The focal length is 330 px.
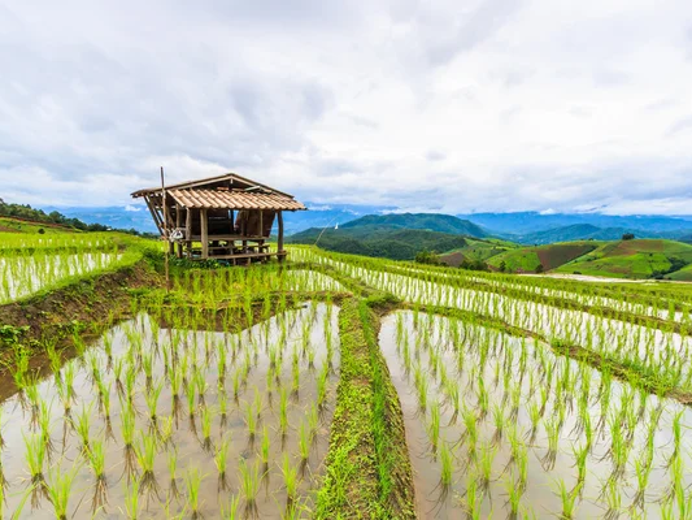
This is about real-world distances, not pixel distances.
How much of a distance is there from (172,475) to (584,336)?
701 cm

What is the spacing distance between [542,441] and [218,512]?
302 centimetres

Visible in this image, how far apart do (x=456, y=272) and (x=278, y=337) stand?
8.87 m

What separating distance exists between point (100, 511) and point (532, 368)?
5.12 m

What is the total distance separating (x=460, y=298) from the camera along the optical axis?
885 cm

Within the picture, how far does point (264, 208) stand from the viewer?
1211cm

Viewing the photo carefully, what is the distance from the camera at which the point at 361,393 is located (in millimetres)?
3536

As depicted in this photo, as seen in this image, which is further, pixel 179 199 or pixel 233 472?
pixel 179 199

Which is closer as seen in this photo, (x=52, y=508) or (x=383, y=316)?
(x=52, y=508)

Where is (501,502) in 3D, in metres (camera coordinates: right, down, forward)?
(1.24, 1.93, 2.56)

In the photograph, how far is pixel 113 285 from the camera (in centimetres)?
780

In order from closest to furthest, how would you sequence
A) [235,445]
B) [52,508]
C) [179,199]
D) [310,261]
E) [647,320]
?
[52,508]
[235,445]
[647,320]
[179,199]
[310,261]

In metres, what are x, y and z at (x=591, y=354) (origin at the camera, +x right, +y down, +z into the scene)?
(3.99, 1.53, 5.18)

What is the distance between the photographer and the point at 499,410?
3661 mm

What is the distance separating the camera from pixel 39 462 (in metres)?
2.65

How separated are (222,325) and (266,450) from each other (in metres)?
3.94

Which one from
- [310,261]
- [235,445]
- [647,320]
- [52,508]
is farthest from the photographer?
[310,261]

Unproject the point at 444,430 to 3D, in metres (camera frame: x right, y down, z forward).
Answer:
(1.05, 1.80, 3.43)

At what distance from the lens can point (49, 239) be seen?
12512 millimetres

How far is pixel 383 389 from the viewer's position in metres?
3.67

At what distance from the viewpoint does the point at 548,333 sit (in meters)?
6.30

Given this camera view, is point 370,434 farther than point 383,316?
No

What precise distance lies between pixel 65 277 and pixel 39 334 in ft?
6.64
